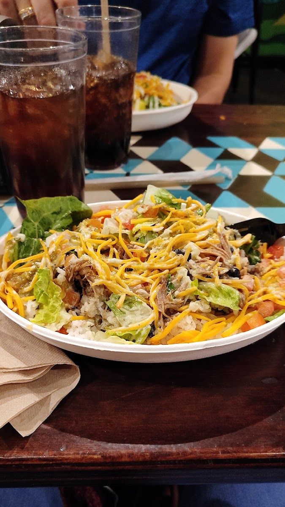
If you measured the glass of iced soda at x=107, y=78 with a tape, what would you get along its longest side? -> Roughly 17.8 cm.
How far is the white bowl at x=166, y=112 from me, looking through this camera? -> That's 71.5 cm.
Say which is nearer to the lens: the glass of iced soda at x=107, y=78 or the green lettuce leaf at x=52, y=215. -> The green lettuce leaf is closer to the camera.
